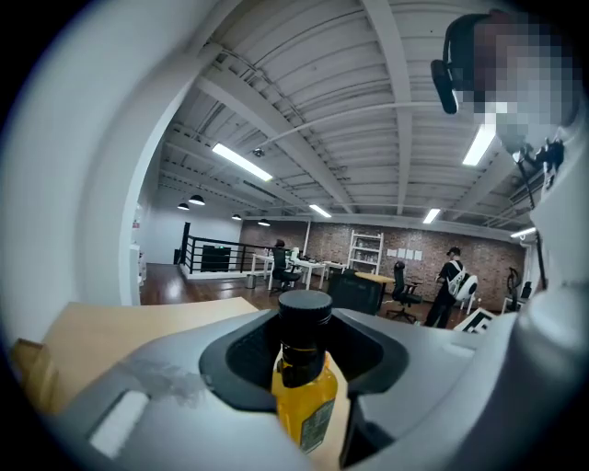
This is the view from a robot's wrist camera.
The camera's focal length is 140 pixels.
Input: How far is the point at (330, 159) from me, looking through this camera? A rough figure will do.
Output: The depth is 8 ft.
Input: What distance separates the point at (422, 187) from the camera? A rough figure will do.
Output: The depth is 8 ft.
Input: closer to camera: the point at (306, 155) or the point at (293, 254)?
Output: The point at (306, 155) sits closer.
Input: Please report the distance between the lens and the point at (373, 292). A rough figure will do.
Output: I'd say 3 ft.
